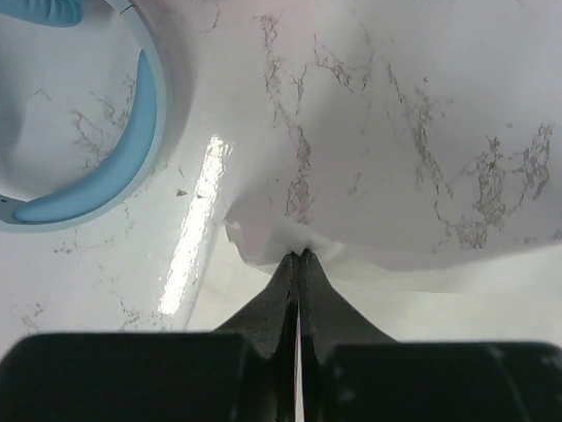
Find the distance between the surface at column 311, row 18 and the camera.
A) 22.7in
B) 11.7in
B

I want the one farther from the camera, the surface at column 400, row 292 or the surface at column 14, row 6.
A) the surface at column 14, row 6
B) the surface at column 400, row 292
B

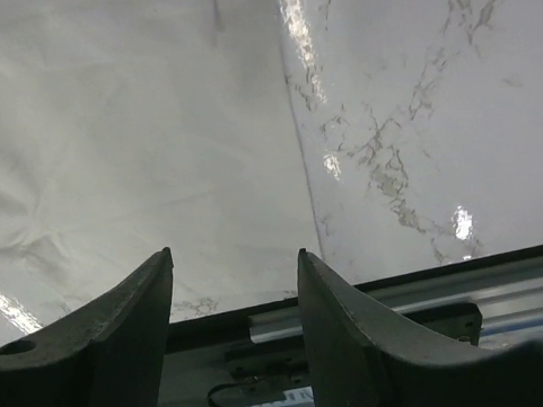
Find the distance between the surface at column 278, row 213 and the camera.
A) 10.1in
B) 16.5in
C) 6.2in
A

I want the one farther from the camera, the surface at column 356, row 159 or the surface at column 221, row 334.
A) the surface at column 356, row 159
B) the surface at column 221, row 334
B

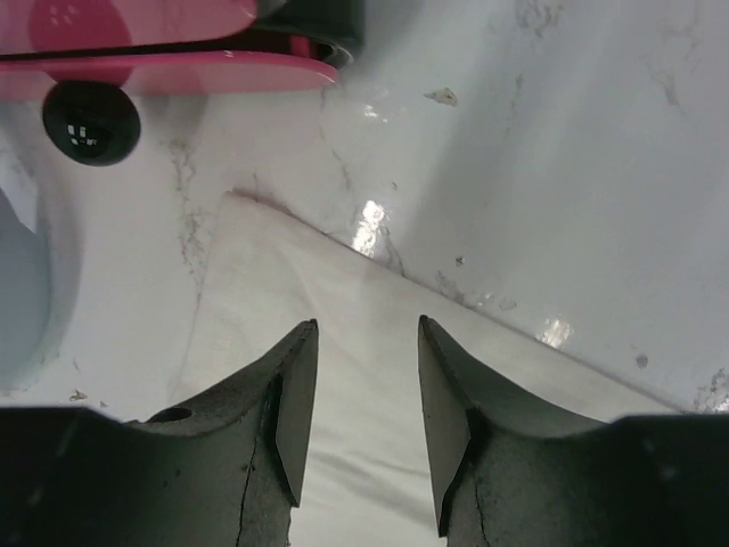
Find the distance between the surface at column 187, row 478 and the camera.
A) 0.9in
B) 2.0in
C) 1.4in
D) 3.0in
B

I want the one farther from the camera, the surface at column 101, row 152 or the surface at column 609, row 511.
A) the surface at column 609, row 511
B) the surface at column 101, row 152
B

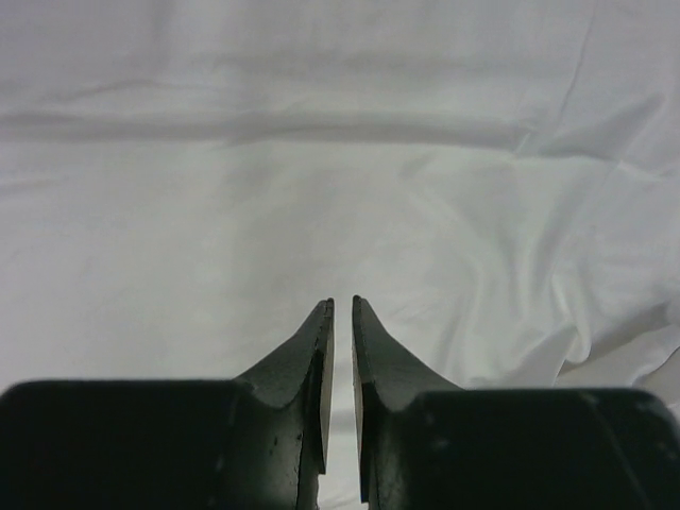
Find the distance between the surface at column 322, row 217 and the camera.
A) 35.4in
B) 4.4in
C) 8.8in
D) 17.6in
C

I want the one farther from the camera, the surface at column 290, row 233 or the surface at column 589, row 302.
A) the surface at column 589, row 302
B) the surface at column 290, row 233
A

